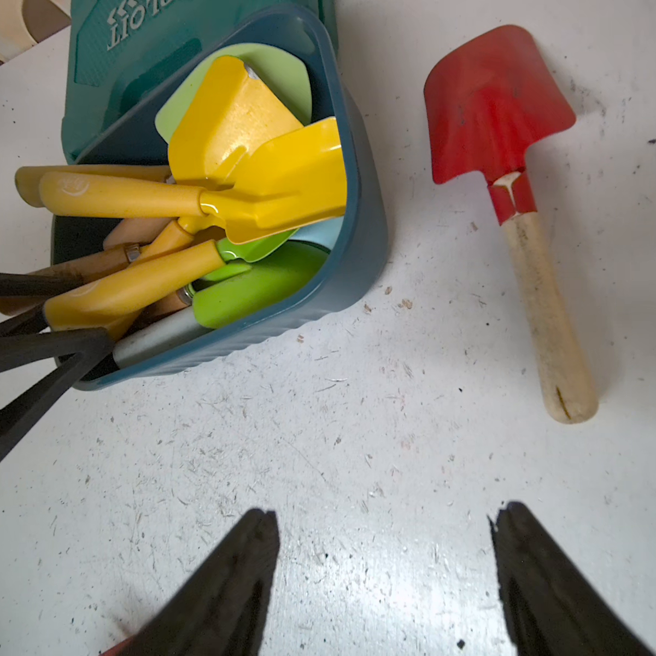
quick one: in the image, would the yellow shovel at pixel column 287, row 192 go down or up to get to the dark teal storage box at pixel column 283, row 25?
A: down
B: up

B

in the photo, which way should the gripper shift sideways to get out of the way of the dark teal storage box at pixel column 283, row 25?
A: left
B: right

B

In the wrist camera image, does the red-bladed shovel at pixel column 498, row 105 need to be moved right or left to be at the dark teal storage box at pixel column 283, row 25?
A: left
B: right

A

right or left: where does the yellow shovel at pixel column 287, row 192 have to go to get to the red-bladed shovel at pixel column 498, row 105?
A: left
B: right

B

